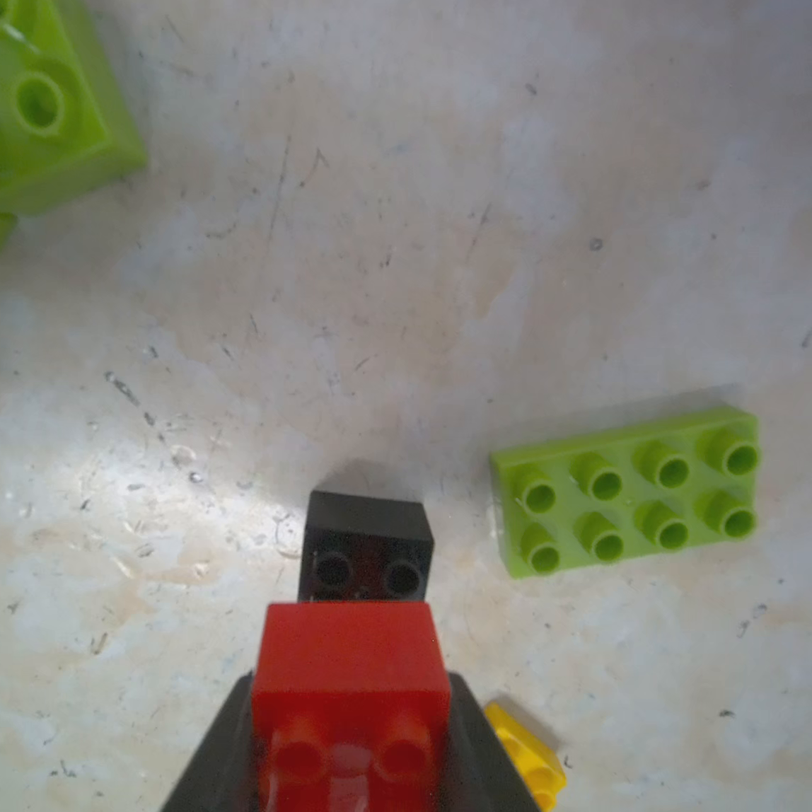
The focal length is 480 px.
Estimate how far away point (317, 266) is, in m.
0.12
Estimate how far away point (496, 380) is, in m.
0.12
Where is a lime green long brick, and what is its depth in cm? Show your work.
Pixel: (605, 498)
Endpoints: (503, 515), (757, 468)
Size in the image = sqrt((757 - 503)^2 + (515 - 468)^2) = 258 px
Actual size: about 6.2 cm
Depth = focal length * actual size / size in the image = 480 * 6.2 / 258 = 11.5 cm
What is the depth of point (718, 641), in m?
0.15
